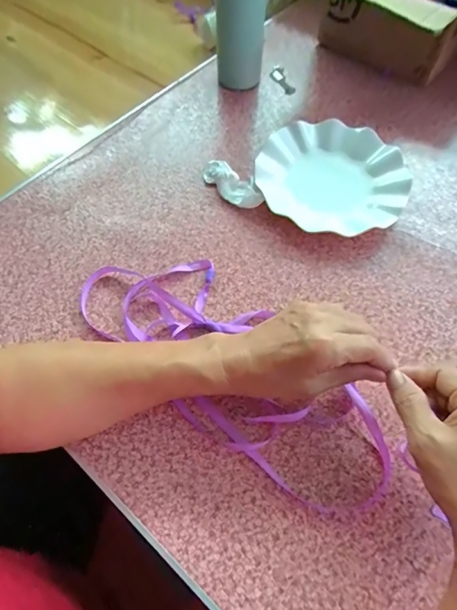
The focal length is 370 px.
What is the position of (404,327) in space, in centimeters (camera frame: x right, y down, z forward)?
(18.3, 2.4, 39.0)

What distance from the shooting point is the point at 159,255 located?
430mm

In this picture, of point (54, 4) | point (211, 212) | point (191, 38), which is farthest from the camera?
point (54, 4)

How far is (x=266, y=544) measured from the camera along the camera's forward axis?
30.3 cm

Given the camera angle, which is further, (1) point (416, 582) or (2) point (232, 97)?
(2) point (232, 97)

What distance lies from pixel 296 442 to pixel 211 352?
0.383ft

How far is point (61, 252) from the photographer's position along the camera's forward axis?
17.13 inches

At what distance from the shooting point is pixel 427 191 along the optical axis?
47.0cm

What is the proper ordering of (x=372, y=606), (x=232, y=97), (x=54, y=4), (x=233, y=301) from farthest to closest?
(x=54, y=4), (x=232, y=97), (x=233, y=301), (x=372, y=606)

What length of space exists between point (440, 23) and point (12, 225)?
582mm

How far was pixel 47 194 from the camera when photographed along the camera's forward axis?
0.47 m

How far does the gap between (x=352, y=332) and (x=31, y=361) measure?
0.842 feet

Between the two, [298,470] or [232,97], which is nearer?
[298,470]

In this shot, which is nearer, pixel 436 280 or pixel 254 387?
pixel 254 387

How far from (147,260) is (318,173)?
9.55 inches

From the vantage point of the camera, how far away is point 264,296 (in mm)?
407

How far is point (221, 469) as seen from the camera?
12.95 inches

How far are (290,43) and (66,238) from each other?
19.46 inches

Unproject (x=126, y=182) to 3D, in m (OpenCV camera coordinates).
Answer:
(-0.132, -0.157, 0.481)

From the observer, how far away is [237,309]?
1.317ft

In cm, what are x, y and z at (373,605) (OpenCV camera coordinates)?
(11.0, 22.8, 28.4)

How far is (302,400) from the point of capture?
357 mm

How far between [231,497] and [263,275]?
224 mm
